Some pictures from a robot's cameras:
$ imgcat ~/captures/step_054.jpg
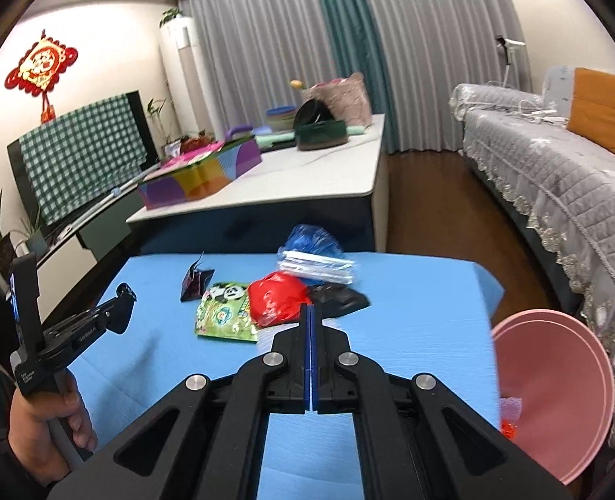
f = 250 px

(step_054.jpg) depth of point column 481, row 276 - 31.0 cm
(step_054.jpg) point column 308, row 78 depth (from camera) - 172.4 cm
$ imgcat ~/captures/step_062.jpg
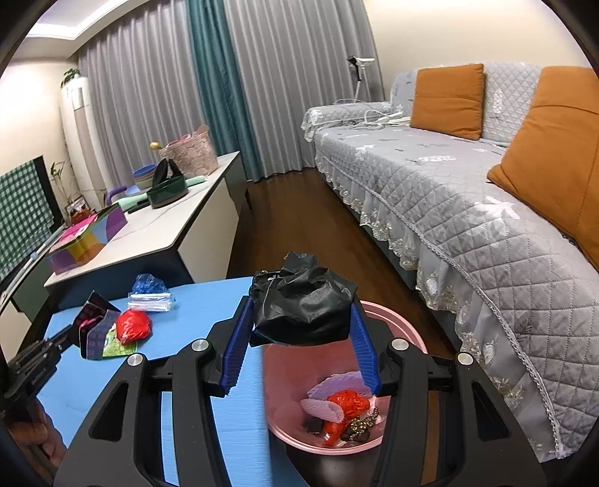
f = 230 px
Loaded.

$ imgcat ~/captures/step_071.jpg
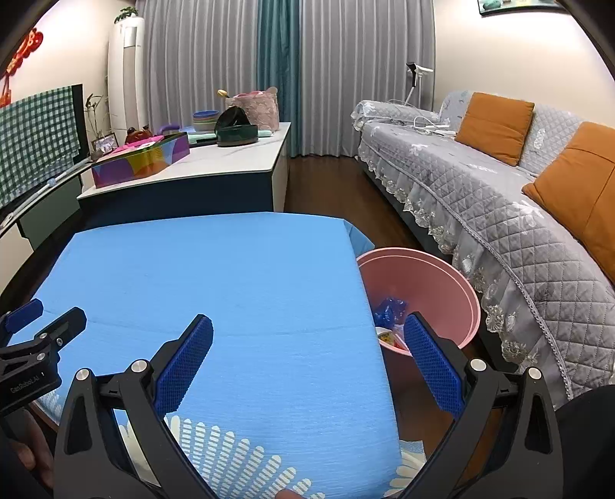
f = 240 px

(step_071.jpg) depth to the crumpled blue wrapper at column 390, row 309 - 47.9 cm
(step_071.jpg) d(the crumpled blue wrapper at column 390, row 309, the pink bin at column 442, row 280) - 12.9 cm
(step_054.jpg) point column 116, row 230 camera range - 114.3 cm
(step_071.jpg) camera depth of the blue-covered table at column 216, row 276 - 33.1 cm
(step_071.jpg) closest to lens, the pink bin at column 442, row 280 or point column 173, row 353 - Point column 173, row 353
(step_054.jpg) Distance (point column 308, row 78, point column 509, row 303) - 207.6 cm
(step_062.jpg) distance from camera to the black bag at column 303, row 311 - 10.8 cm
